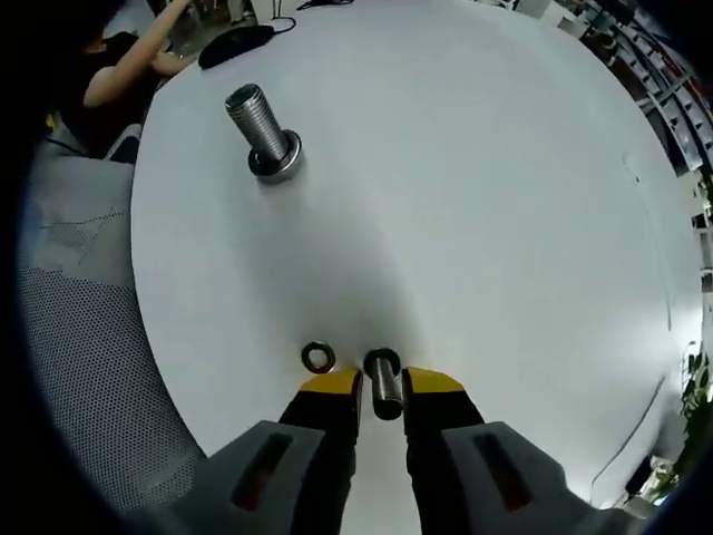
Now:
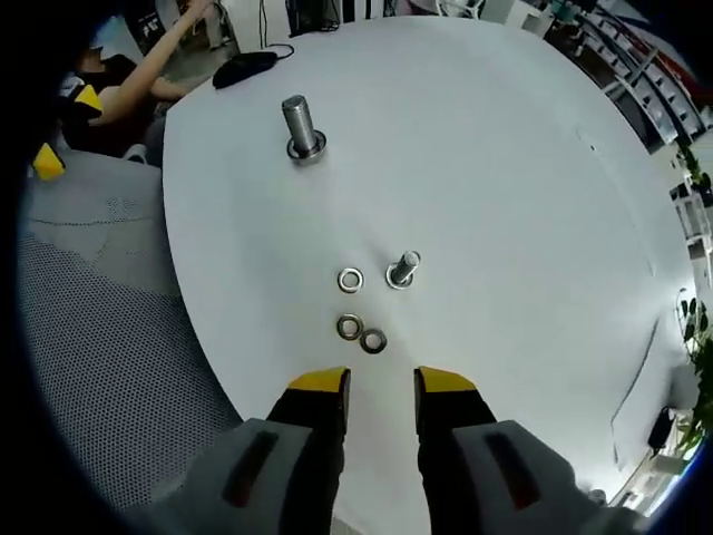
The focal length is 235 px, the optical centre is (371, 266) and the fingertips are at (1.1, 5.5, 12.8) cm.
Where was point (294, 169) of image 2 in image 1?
[260, 188]
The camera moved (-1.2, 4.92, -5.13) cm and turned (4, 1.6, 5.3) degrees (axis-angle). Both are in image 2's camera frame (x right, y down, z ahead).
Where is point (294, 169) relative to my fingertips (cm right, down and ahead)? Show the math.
Match in image 1: (260, 188)
Lens distortion: large, but it mostly cancels out here
With the camera's turn undone = (260, 188) rotated by (-4, -1.6, -5.3) degrees = (248, 216)
Shift in y = 216 - 169 = 47 px
Pixels from centre = 216 - 266 = -50 px
Depth = (focal length × move down - pixels from centre × move ahead) / shift = (235 × 4.92 - (-50) × (-5.13)) / 47 = (1156.2 - 256.5) / 47 = 899.7 / 47 = 19.1 cm
Right of the camera ≈ -7.0 cm
Down from the camera ≈ -8.7 cm
Offset = (right, down, depth) - fingertips = (-7.0, -8.7, 19.1) - (1.1, 5.5, 12.8) = (-8.1, -14.2, 6.3) cm
Would the fingertips close on that exact spot? no
